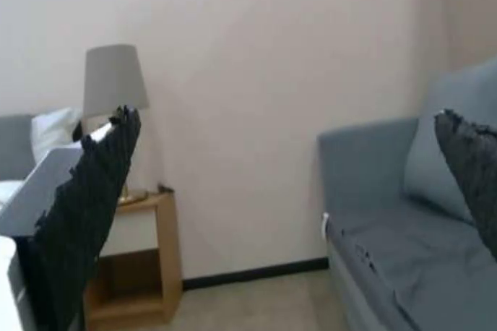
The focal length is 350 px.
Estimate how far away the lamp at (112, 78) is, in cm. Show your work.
Actual size ≈ 26.5 cm
Opposite edges: (84, 83), (141, 74)
Size in the image = √((141 - 84)² + (83 - 74)²) = 58 px
Distance = focal length · actual size / size in the image = 350 · 26.5 / 58 = 159.9 cm
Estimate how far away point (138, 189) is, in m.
1.849
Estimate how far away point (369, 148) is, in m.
1.780
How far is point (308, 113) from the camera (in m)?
1.959
